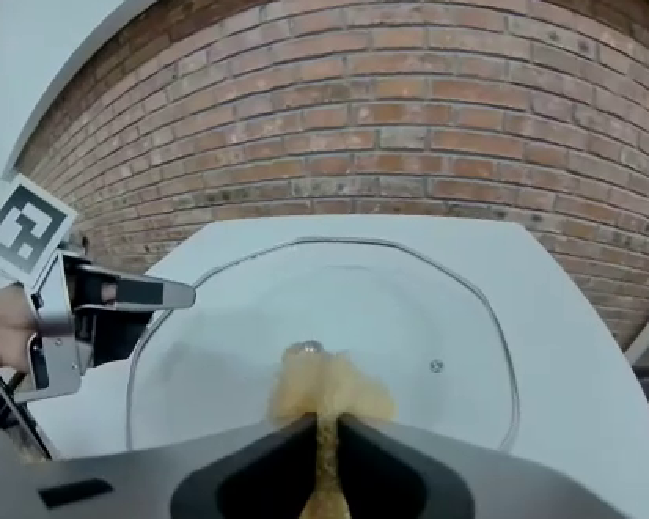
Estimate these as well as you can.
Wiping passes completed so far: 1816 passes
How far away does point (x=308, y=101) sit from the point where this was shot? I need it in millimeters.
about 553 mm
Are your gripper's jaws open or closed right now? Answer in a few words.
Mostly closed, pinching something yellowish
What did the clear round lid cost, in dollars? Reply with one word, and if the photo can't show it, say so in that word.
Unknown
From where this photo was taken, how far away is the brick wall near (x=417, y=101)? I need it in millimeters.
about 491 mm
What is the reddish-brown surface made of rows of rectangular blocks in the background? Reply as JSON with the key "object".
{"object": "brick wall"}
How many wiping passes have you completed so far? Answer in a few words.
1816 passes
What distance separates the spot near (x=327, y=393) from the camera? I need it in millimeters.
about 103 mm
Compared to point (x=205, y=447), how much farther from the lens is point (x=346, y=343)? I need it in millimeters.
about 187 mm
